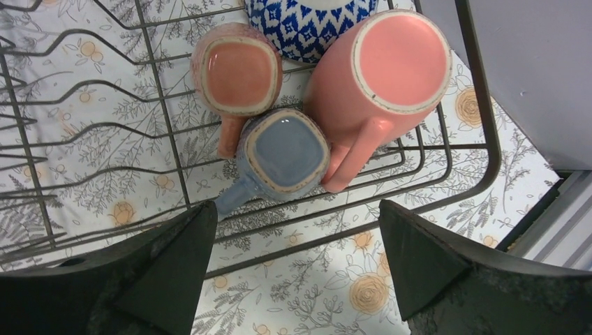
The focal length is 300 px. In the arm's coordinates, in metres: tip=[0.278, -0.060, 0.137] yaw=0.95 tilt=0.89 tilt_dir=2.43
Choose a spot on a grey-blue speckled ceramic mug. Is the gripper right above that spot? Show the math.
Grey-blue speckled ceramic mug: pixel (282, 153)
Spot straight below the gripper: (293, 203)
Offset right in the picture: about -0.007 m
Offset up in the picture: about 0.028 m
Picture right, in the arm's axes = (cos(yaw), sin(yaw)) = (cos(0.95), sin(0.95)) = (0.582, 0.813)
Picture up, in the arm's axes = (-sin(yaw), cos(yaw)) = (-0.813, 0.582)
Move = offset right * picture right + offset up * picture up = -0.007 * (0.582, 0.813) + 0.028 * (-0.813, 0.582) = (-0.027, 0.011) m
New position = tip + move = (0.278, -0.060) + (-0.027, 0.011) = (0.251, -0.049) m
Length of the move = sqrt((-0.027)^2 + 0.011^2) = 0.029 m
Lined up (within 0.02 m)? 0.029 >= 0.02, so no
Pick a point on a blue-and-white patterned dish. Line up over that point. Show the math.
Blue-and-white patterned dish: pixel (303, 24)
Spot straight below the gripper: (293, 203)
Offset right in the picture: about 0.012 m
Offset up in the picture: about 0.127 m
Picture right, in the arm's axes = (cos(yaw), sin(yaw)) = (cos(0.95), sin(0.95)) = (0.582, 0.813)
Picture up, in the arm's axes = (-sin(yaw), cos(yaw)) = (-0.813, 0.582)
Move = offset right * picture right + offset up * picture up = 0.012 * (0.582, 0.813) + 0.127 * (-0.813, 0.582) = (-0.096, 0.084) m
New position = tip + move = (0.278, -0.060) + (-0.096, 0.084) = (0.182, 0.024) m
Length of the move = sqrt((-0.096)^2 + 0.084^2) = 0.128 m
Lined up to begin with (within 0.02 m)? 0.128 >= 0.02, so no
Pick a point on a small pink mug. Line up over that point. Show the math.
Small pink mug: pixel (235, 57)
Spot straight below the gripper: (293, 203)
Offset right in the picture: about -0.032 m
Offset up in the picture: about 0.081 m
Picture right, in the arm's axes = (cos(yaw), sin(yaw)) = (cos(0.95), sin(0.95)) = (0.582, 0.813)
Picture up, in the arm's axes = (-sin(yaw), cos(yaw)) = (-0.813, 0.582)
Move = offset right * picture right + offset up * picture up = -0.032 * (0.582, 0.813) + 0.081 * (-0.813, 0.582) = (-0.084, 0.021) m
New position = tip + move = (0.278, -0.060) + (-0.084, 0.021) = (0.194, -0.039) m
Length of the move = sqrt((-0.084)^2 + 0.021^2) = 0.087 m
Lined up to begin with (within 0.02 m)? 0.087 >= 0.02, so no
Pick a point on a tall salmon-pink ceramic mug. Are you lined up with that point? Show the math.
Tall salmon-pink ceramic mug: pixel (377, 86)
Spot straight below the gripper: (293, 203)
Offset right in the picture: about 0.043 m
Offset up in the picture: about 0.062 m
Picture right, in the arm's axes = (cos(yaw), sin(yaw)) = (cos(0.95), sin(0.95)) = (0.582, 0.813)
Picture up, in the arm's axes = (-sin(yaw), cos(yaw)) = (-0.813, 0.582)
Move = offset right * picture right + offset up * picture up = 0.043 * (0.582, 0.813) + 0.062 * (-0.813, 0.582) = (-0.025, 0.071) m
New position = tip + move = (0.278, -0.060) + (-0.025, 0.071) = (0.253, 0.011) m
Length of the move = sqrt((-0.025)^2 + 0.071^2) = 0.075 m
Lined up (within 0.02 m)? 0.075 >= 0.02, so no
